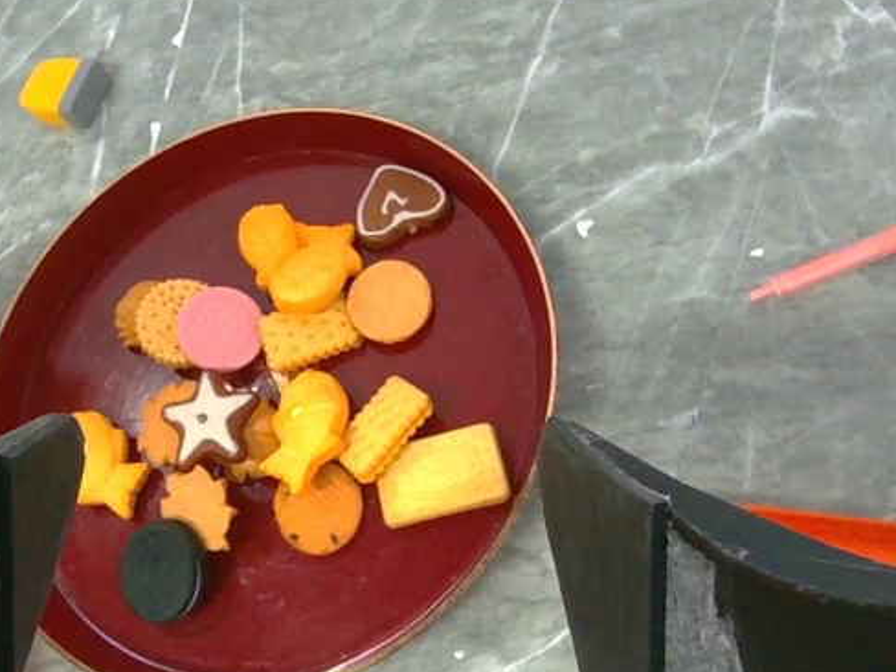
### To list the small yellow block seen at [63, 94] ahead of the orange cookie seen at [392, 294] when naming things across the image from one edge to the other, which edge, right or left, do you begin at?
Left.

### Approaching the small yellow block seen at [63, 94] to sweep it over to the orange cookie: come at it from the left or right, in camera terms?
Left.

### Which side should I shove the dark round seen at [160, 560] from, right or left, so it slides out of the frame across the more distant side edge?
Left.

### Should someone who says the dark round appears left of the gripper in the wrist camera view be corrected?
No.

